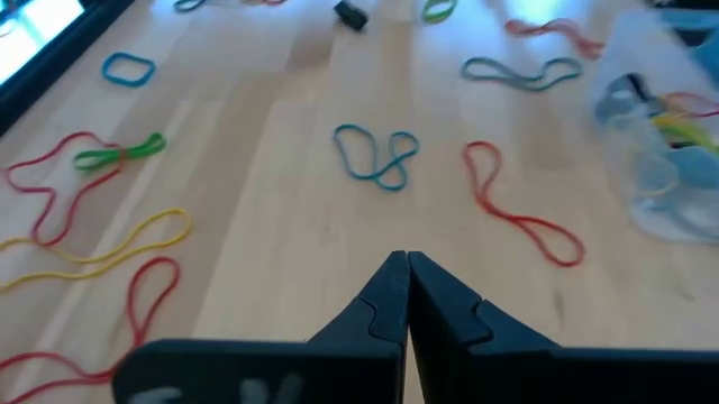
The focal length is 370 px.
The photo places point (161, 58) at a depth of 41cm.
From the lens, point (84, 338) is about 23cm away.
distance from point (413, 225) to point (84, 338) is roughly 23cm
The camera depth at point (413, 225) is 28cm.
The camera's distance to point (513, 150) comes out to 33cm.
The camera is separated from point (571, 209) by 29cm.
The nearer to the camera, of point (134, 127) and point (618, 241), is point (618, 241).
